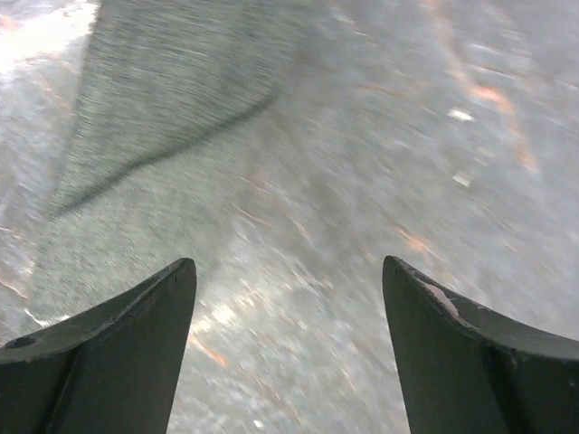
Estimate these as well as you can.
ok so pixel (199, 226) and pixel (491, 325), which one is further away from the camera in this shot Pixel (199, 226).
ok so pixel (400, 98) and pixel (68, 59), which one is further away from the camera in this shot Pixel (400, 98).
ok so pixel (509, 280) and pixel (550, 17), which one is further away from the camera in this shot Pixel (509, 280).
